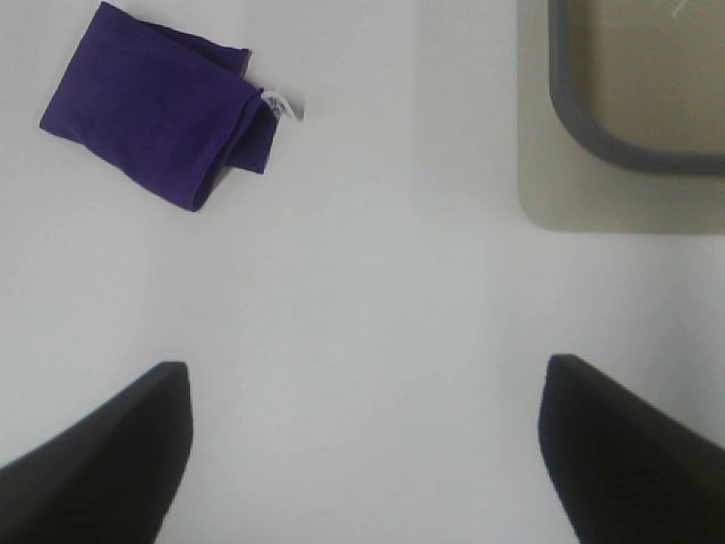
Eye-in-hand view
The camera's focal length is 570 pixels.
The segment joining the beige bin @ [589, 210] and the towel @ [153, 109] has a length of three hundred sixty-four millimetres.
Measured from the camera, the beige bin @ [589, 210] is three hundred seventy-one millimetres away.
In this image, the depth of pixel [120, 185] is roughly five hundred sixteen millimetres.
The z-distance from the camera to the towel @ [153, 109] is four hundred ninety-four millimetres.
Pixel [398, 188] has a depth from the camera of four hundred eighty-five millimetres.
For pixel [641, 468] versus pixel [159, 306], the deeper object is pixel [159, 306].
